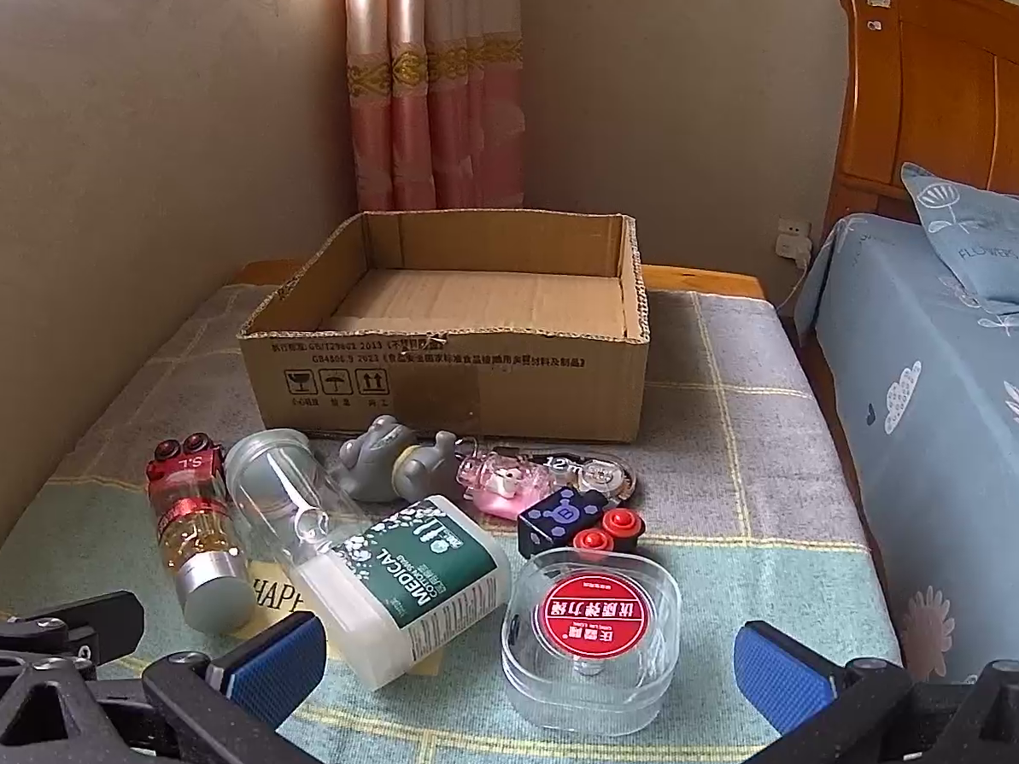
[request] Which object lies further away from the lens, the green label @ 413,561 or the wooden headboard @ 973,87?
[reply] wooden headboard
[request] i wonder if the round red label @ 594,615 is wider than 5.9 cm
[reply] no
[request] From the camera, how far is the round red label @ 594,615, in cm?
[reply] 26.1
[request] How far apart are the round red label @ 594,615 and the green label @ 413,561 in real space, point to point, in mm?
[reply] 84
